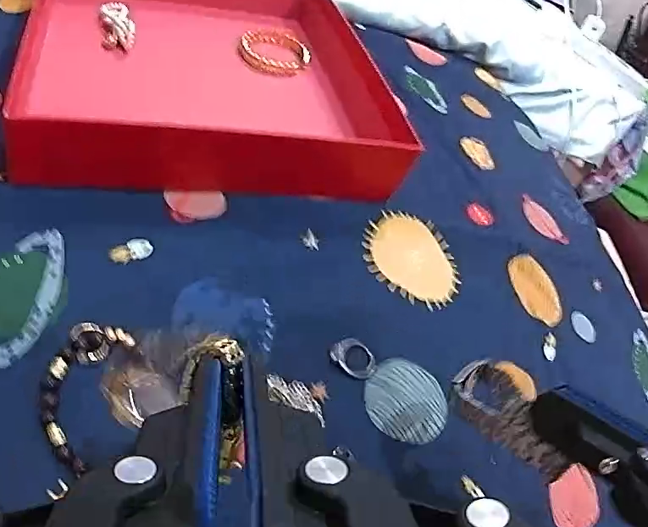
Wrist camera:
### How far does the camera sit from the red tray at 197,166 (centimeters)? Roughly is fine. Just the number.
27

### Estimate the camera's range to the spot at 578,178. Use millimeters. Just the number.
779

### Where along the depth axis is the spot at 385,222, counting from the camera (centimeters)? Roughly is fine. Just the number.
33

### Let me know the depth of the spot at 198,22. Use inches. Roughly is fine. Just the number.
16

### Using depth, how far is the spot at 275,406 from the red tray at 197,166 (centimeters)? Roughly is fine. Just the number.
20

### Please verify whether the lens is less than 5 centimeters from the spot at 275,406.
no

